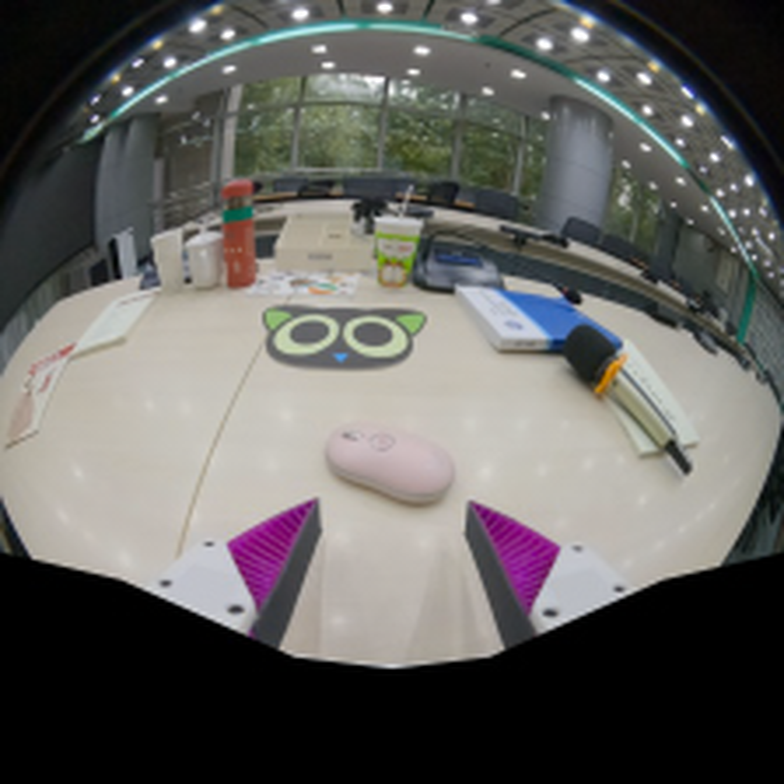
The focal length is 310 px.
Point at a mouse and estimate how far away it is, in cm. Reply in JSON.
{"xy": [404, 467], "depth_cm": 22.5}
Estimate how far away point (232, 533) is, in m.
0.19
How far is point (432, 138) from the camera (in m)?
3.67
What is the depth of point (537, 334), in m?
0.42
